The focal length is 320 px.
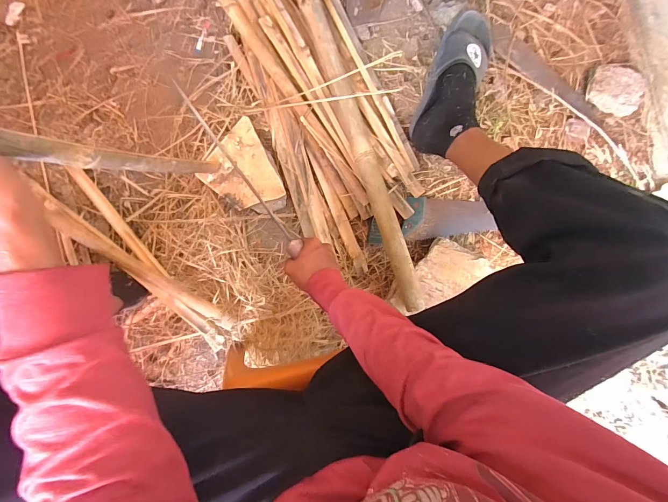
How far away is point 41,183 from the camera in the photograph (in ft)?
2.097

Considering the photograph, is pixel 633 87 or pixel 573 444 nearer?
pixel 573 444

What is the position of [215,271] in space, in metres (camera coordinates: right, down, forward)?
(-0.241, 0.041, 0.650)

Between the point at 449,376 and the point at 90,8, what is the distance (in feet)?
2.981

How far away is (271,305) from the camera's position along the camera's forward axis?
0.646 m

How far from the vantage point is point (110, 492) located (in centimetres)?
22.8

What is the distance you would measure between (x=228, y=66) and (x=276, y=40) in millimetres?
115

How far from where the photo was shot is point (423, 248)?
27.92 inches

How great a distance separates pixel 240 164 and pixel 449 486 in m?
0.602

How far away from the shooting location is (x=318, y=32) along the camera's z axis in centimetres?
59.4

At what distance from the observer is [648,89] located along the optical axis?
69.3 cm

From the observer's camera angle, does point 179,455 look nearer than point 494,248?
Yes

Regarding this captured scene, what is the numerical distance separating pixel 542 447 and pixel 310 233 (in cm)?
52.4

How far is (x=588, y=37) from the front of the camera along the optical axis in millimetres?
681

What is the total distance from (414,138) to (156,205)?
536 millimetres

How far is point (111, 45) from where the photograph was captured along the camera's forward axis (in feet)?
2.109

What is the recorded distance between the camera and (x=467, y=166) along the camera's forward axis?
0.538 meters

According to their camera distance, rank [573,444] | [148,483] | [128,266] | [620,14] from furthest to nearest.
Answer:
[620,14] > [128,266] > [148,483] > [573,444]

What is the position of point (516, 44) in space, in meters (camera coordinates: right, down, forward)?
(0.382, -0.432, 0.670)

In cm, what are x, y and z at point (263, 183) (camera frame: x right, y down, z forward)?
(-14.3, -13.6, 64.5)

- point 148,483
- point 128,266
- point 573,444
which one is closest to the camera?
point 573,444

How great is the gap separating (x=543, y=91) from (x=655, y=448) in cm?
83.5

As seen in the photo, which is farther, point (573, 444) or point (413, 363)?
point (413, 363)
